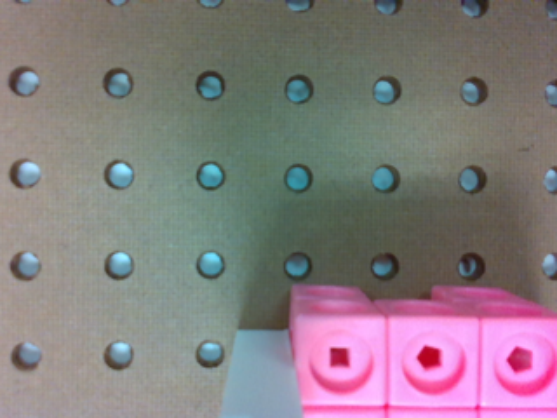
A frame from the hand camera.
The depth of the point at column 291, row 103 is 15.2 centimetres.
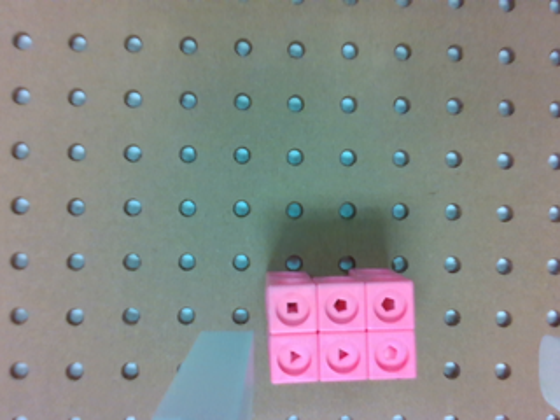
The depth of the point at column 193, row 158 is 25.5 centimetres.
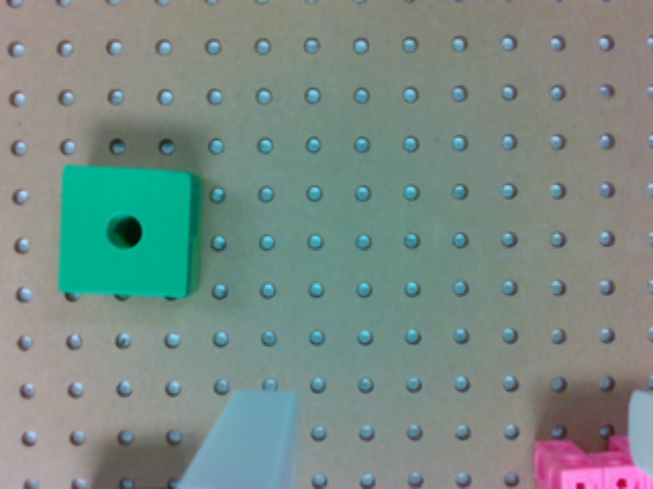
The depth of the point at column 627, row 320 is 33.1 centimetres.
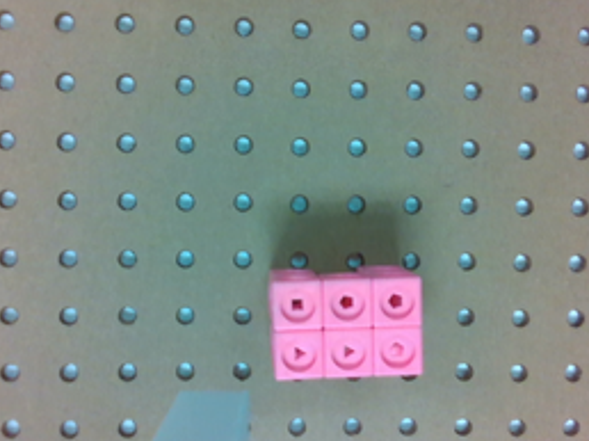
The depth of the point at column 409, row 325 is 27.7 centimetres.
